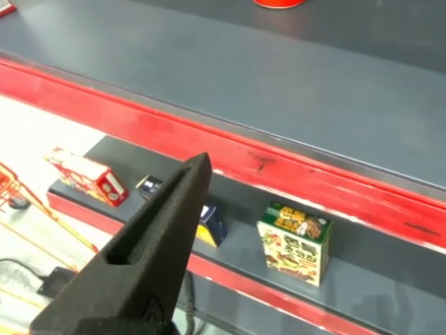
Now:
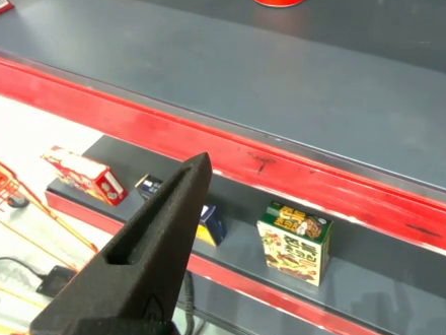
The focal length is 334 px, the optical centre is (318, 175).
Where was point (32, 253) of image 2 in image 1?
[33, 254]
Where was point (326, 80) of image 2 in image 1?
[326, 81]
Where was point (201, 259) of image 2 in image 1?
[201, 259]
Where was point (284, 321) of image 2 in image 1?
[284, 321]
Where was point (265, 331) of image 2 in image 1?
[264, 332]
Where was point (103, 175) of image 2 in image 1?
[105, 176]
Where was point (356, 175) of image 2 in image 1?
[355, 174]
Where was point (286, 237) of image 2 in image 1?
[286, 237]
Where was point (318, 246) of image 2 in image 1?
[318, 246]
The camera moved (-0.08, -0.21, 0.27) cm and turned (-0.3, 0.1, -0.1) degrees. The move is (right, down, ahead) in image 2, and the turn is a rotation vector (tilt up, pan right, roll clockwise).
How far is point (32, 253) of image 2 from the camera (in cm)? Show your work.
In image 1: (33, 254)
Lens distortion: small
Without the rotation = (33, 254) rotated by (0.3, -0.1, 0.1) degrees = (32, 252)
Shift in y = 252 - 253 = -1 px, too small to triangulate
Depth by eye ≈ 126.6 cm
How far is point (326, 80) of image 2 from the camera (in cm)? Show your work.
In image 1: (326, 81)
Lens distortion: small
Without the rotation = (326, 81) rotated by (0.3, -0.1, 0.1) degrees = (326, 79)
Shift in y = 79 - 80 = -1 px, too small to triangulate
Depth by eye ≈ 32.3 cm
